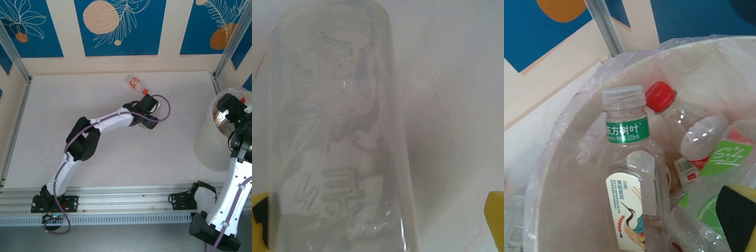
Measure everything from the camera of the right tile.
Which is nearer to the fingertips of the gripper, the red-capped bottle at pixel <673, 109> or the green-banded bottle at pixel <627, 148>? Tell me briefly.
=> the green-banded bottle
